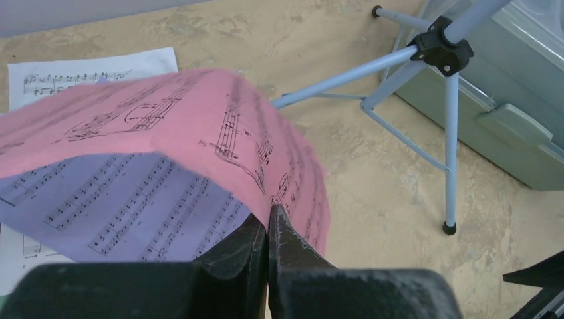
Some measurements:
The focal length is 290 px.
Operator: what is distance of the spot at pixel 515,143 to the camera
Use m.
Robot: Roughly 0.460 m.
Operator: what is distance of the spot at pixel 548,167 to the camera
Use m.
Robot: Roughly 0.477 m.
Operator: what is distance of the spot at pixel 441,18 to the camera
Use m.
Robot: Roughly 0.292 m.
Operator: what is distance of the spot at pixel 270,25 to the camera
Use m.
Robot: Roughly 0.503 m.
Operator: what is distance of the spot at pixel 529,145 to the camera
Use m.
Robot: Roughly 0.444 m.
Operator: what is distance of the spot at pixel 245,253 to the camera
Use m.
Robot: Roughly 0.081 m.
